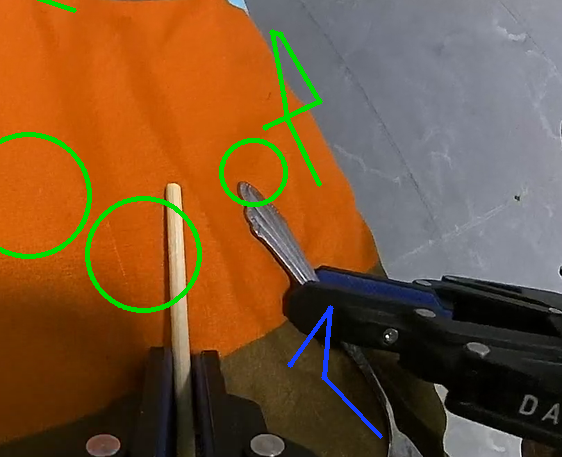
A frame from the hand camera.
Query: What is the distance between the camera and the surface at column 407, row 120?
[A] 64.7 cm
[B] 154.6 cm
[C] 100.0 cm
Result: [A] 64.7 cm
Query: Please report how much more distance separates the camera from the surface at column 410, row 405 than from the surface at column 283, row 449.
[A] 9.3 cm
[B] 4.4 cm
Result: [A] 9.3 cm
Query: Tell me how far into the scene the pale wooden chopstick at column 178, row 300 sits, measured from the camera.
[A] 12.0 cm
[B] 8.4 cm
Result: [A] 12.0 cm
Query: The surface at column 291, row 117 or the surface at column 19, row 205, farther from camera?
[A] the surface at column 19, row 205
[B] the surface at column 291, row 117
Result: [B] the surface at column 291, row 117
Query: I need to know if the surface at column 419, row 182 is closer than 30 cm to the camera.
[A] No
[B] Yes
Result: [A] No
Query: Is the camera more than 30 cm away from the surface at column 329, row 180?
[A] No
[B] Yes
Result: [A] No
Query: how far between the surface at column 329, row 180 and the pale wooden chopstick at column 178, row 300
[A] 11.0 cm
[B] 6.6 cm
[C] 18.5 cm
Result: [A] 11.0 cm
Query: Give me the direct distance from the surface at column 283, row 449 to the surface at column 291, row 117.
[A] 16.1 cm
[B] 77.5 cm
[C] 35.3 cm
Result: [A] 16.1 cm
